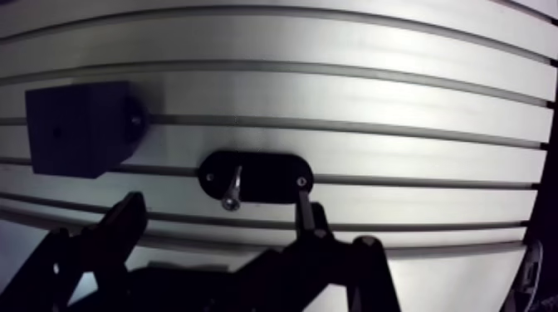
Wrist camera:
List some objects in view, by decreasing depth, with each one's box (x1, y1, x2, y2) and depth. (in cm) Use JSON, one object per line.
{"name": "black oval plate", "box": [198, 151, 314, 204], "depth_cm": 28.3}
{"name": "dark blue box", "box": [26, 81, 148, 178], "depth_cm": 21.4}

